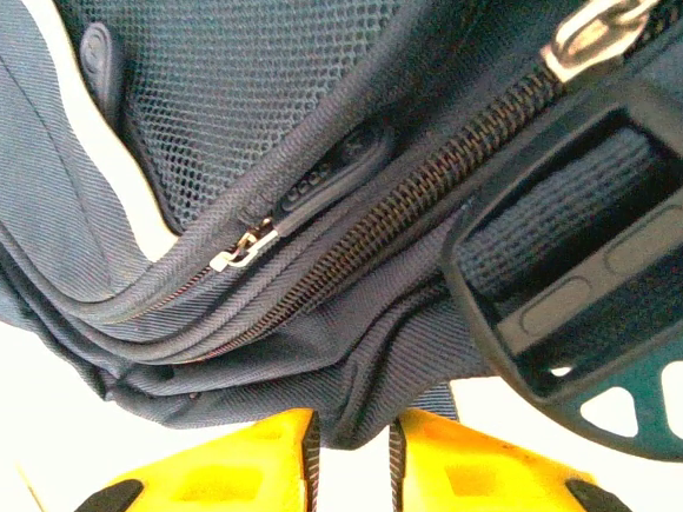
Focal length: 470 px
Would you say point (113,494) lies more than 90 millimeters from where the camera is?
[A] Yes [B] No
B
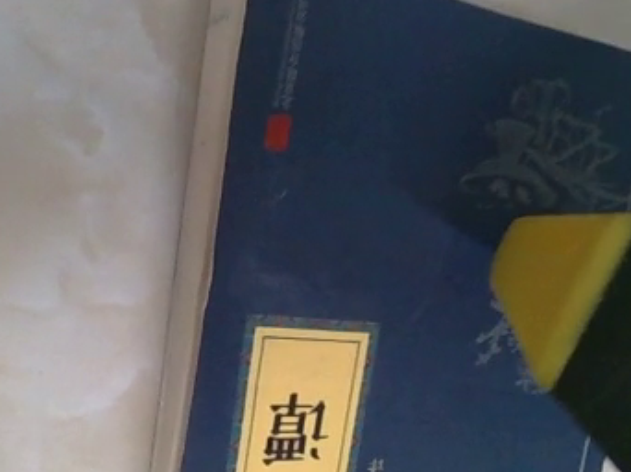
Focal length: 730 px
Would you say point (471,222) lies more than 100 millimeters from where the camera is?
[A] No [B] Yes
B
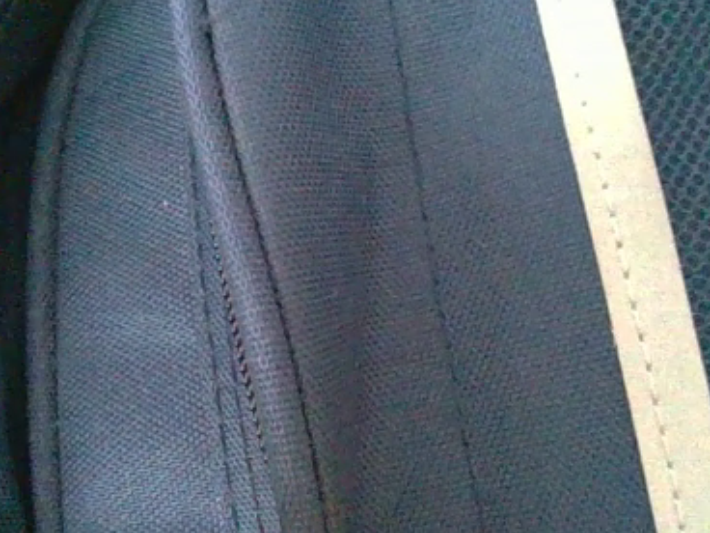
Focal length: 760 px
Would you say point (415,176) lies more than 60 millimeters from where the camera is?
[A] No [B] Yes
B
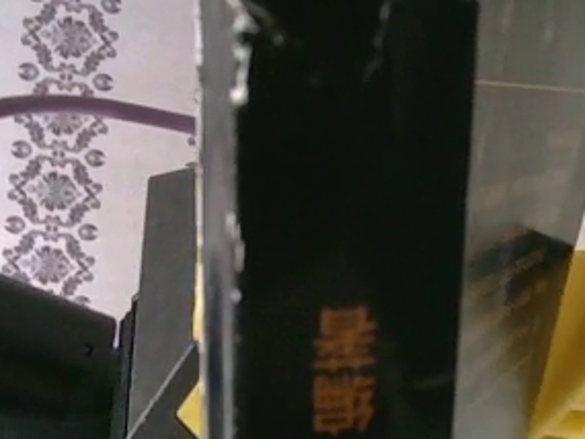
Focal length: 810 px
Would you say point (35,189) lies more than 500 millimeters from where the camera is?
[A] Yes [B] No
A
